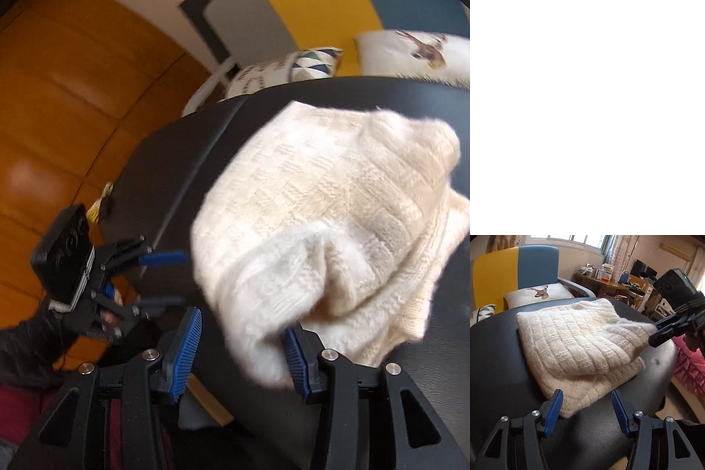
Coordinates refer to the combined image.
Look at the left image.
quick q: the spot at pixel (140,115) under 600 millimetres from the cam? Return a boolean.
false

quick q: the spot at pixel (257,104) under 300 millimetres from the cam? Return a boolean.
false

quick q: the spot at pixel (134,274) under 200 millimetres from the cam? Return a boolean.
false

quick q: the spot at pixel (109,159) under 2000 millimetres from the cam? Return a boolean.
true

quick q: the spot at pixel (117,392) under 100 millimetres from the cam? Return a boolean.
true

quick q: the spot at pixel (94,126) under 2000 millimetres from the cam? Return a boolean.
true

